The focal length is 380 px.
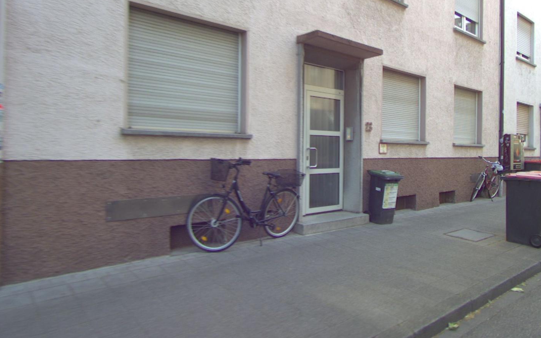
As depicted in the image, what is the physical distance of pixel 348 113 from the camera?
6898 mm

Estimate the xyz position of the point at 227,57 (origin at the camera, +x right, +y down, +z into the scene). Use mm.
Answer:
(-603, -1496, 5286)

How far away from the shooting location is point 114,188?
14.1 feet

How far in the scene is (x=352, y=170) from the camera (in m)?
6.87

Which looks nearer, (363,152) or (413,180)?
(363,152)

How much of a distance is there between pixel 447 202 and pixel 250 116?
6035mm

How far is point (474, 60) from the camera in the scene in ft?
31.4

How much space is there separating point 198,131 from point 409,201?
5.39 metres

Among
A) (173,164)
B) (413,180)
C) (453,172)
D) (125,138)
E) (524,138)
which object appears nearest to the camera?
(125,138)

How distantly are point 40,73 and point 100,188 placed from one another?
126 centimetres

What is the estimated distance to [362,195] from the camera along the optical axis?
6787mm

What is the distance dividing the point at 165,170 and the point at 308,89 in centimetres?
284

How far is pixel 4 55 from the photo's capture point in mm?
3583

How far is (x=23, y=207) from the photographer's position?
150 inches

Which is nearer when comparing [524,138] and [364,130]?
[364,130]

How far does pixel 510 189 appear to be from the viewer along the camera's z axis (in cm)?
579

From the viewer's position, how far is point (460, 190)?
928 centimetres

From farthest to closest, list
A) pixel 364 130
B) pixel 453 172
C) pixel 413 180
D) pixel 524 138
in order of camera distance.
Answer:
1. pixel 524 138
2. pixel 453 172
3. pixel 413 180
4. pixel 364 130

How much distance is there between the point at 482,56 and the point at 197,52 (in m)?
8.32

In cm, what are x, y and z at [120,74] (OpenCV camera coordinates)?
(-168, -103, 429)

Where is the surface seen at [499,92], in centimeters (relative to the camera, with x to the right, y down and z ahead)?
(659, -211, 1054)

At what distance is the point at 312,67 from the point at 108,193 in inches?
188
